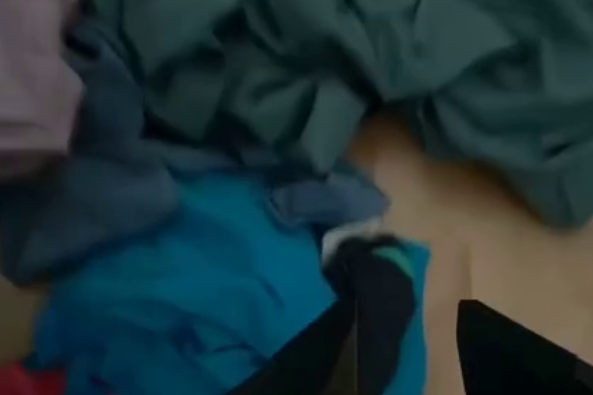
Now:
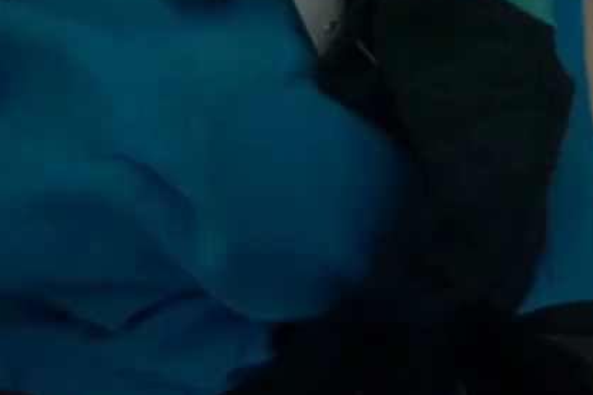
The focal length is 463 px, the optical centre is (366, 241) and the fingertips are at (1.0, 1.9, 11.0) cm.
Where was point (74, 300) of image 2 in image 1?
[203, 330]
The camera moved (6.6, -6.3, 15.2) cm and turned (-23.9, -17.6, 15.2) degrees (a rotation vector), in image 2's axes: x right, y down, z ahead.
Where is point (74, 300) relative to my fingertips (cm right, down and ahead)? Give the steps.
Same point in image 1: (203, 330)
Lens distortion: small
Without the rotation = (203, 330) rotated by (23.9, 17.6, -15.2) degrees = (354, 154)
Disparity in x = 354 - 74 = 280 px
Pixels from centre = 354 - 366 = -12 px
Depth = (focal length · move right - pixels from centre · move ahead) / disparity = (463 · 6.6 - (-12) · 15.2) / 280 = (3055.8 - (-182.4)) / 280 = 3238.2 / 280 = 11.6 cm
Right of the camera = (x - centre x) · depth / focal length = (74 - 366) · 11.6 / 463 = -7.3 cm
Down from the camera = (y - centre y) · depth / focal length = (300 - 241) · 11.6 / 463 = 1.5 cm
Offset = (right, down, depth) - fingertips = (-7.3, 1.5, 11.6) - (1.0, 1.9, 11.0) = (-8.3, -0.4, 0.6) cm
Between the fingers? no
